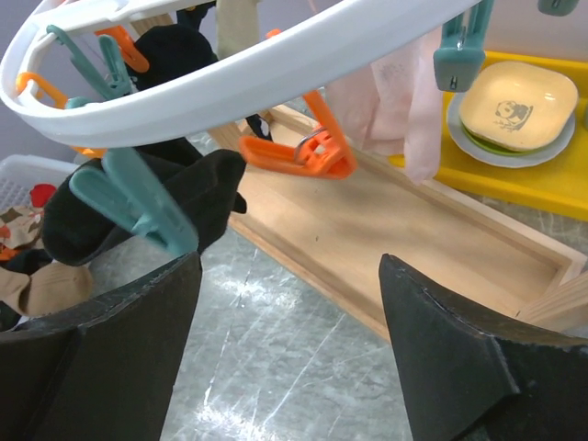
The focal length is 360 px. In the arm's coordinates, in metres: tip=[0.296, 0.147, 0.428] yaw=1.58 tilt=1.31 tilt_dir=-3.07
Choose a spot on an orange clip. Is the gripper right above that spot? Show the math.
Orange clip: at (133, 57)
Where the gripper would land: (369, 349)
Error right in the picture ≈ -0.148 m
Error up in the picture ≈ 0.198 m
Picture right, in the arm's axes = (cos(yaw), sin(yaw)) = (cos(1.58), sin(1.58)) = (-0.009, 1.000)
Picture up, in the arm's axes = (-sin(yaw), cos(yaw)) = (-1.000, -0.009)
Move = error right * picture right + error up * picture up = -0.148 * (-0.009, 1.000) + 0.198 * (-1.000, -0.009) = (-0.197, -0.150) m
New position = tip + move = (0.296, 0.147) + (-0.197, -0.150) = (0.099, -0.003) m
Length of the move = sqrt((-0.197)^2 + (-0.150)^2) = 0.248 m
Lined up (within 0.02 m)? 0.248 >= 0.02, so no
